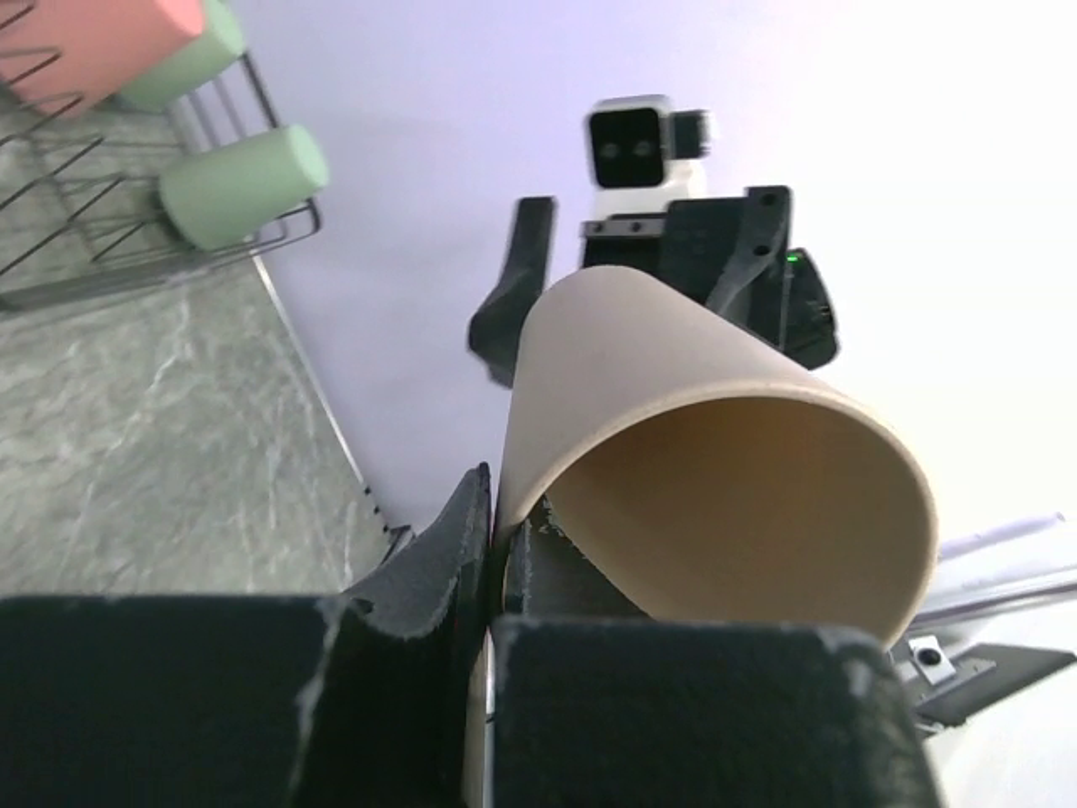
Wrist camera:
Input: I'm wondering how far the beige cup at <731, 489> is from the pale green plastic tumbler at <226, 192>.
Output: 55.8 centimeters
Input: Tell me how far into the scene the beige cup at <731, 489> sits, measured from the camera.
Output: 18.5 centimeters
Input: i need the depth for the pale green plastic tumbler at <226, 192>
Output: 58.1 centimeters
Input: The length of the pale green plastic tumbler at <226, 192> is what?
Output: 14.9 centimeters
